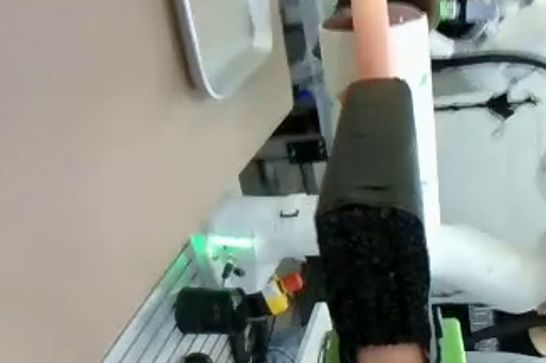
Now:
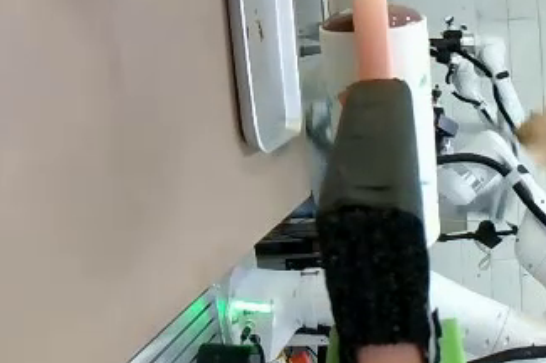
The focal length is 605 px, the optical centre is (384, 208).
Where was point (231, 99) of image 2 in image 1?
[172, 49]
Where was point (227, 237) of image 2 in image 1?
[180, 210]
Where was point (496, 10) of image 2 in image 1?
out of view
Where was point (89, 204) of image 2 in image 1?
out of view
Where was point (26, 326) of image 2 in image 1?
out of view
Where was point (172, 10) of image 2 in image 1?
out of view
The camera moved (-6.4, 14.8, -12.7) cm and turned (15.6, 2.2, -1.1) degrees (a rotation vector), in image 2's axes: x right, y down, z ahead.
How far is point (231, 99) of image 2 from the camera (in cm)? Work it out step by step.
In image 1: (172, 49)
Lens distortion: too large to triangulate
Estimated depth ≈ 83.4 cm
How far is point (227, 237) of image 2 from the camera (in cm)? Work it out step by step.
In image 1: (180, 210)
Lens distortion: too large to triangulate
Estimated depth ≈ 80.2 cm
